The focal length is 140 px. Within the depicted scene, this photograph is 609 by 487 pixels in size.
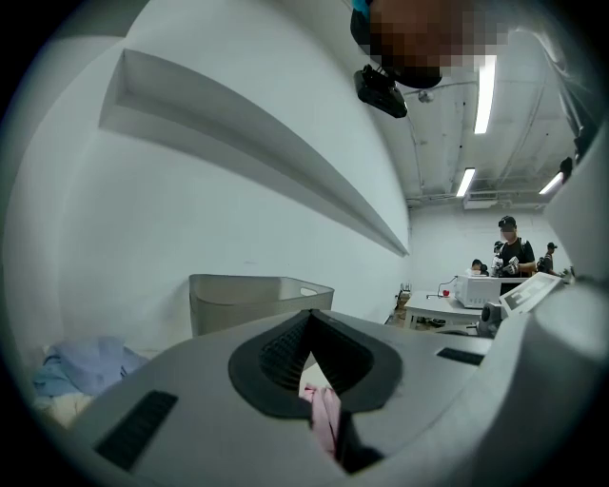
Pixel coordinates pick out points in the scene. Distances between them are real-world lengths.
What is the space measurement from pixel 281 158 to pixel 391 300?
2.865m

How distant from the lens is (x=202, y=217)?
350 mm

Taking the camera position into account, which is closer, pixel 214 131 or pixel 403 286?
pixel 214 131

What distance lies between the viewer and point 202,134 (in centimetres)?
32.5

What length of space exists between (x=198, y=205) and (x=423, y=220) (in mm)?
5139

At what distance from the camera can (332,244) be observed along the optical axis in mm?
832

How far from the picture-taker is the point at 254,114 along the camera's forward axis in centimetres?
32.8

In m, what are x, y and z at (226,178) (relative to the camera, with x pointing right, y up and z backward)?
(-0.250, 0.202, -0.400)

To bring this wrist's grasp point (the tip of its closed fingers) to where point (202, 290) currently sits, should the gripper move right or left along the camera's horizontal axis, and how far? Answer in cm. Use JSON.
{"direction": "left", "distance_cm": 27.6}

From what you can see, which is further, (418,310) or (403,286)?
(403,286)

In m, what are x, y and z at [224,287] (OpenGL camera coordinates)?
(-0.233, -0.131, -0.365)

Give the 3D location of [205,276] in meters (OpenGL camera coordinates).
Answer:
(-0.276, -0.094, -0.340)

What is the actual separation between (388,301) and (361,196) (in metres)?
2.194

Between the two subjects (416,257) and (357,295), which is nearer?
(357,295)

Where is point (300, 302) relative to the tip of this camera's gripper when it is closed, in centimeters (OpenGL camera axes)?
(-2.0, -7.6, -18.0)

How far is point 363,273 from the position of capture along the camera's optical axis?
1.207m

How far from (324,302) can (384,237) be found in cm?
180.5

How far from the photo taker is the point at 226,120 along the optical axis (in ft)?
1.114

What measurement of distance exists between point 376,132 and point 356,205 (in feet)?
3.783

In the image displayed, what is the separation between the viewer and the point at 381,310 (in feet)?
5.843

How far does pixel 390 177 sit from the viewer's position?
164.0 cm

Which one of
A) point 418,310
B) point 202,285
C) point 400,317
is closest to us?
point 202,285

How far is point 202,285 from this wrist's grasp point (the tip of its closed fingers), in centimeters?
35.4

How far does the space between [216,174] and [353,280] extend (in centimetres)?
106.0

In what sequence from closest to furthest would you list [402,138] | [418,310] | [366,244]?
[418,310]
[366,244]
[402,138]

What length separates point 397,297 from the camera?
9.584 ft

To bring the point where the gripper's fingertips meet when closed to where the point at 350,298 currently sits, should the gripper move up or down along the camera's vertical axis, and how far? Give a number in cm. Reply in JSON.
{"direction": "down", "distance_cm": 37.5}
